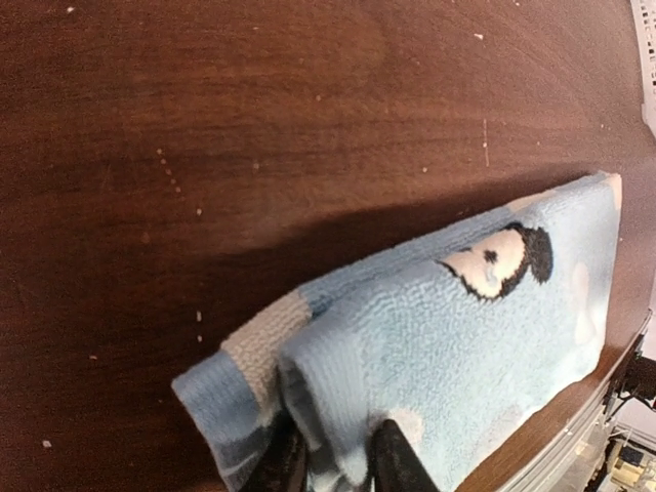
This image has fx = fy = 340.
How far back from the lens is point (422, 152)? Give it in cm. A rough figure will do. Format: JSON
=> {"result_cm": 10}
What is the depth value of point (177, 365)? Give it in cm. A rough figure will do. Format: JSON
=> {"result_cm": 8}
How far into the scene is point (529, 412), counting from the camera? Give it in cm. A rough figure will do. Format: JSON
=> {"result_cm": 15}
